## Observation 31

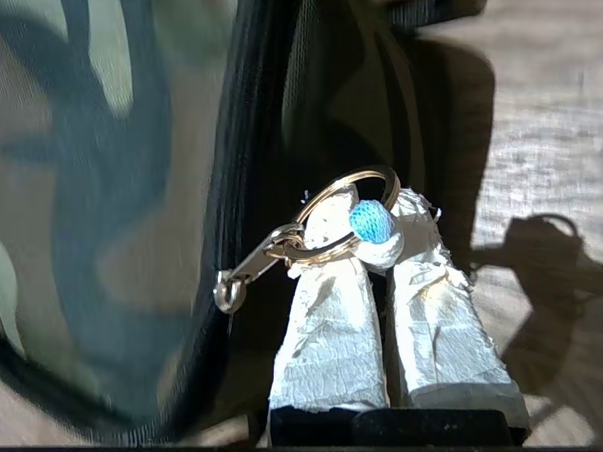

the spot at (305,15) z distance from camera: 13.6 cm
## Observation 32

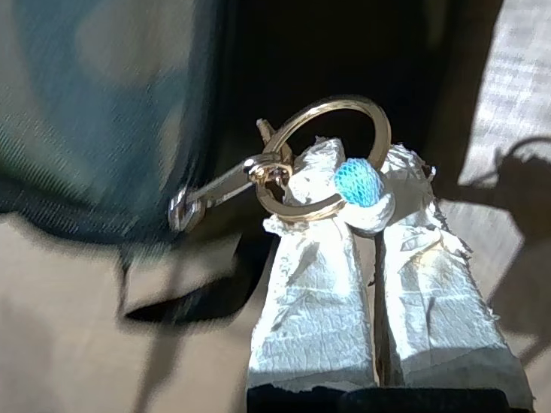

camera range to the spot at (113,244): 15.8 cm
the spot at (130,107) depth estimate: 14.8 cm
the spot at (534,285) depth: 23.3 cm
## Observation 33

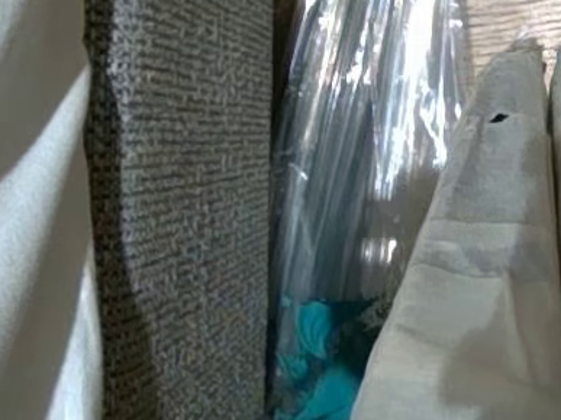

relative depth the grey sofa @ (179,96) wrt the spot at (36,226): 9.2 cm
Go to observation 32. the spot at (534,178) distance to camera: 22.8 cm
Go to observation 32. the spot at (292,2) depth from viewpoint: 13.9 cm
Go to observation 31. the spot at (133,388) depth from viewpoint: 16.1 cm
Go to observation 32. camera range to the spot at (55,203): 17.2 cm
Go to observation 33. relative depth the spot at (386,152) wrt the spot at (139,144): 22.0 cm
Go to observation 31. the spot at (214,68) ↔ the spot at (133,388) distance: 11.5 cm
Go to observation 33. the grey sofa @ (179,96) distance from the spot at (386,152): 21.3 cm
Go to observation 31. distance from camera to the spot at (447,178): 25.9 cm
